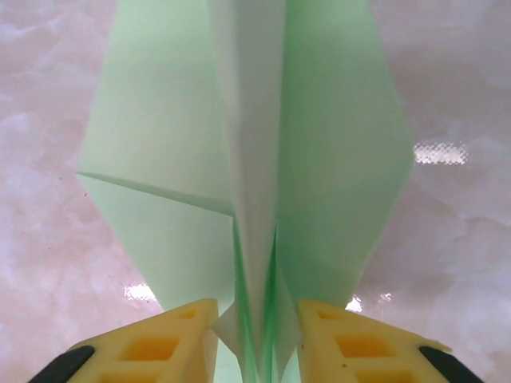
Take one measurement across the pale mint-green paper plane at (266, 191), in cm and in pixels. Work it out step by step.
Real span: about 11.2 cm
Endpoints: (89, 191), (398, 191)
Span in the image = 398 - 89 = 309 px
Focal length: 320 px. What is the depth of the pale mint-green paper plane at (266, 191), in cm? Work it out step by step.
Depth = focal length * real span / span in the image = 320 * 11.2 / 309 = 11.6 cm
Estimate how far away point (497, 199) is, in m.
0.10
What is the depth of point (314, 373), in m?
0.07
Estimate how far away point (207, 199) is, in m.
0.11
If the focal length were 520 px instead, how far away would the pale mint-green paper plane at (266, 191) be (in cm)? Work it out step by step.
Depth = focal length * real span / span in the image = 520 * 11.2 / 309 = 18.8 cm
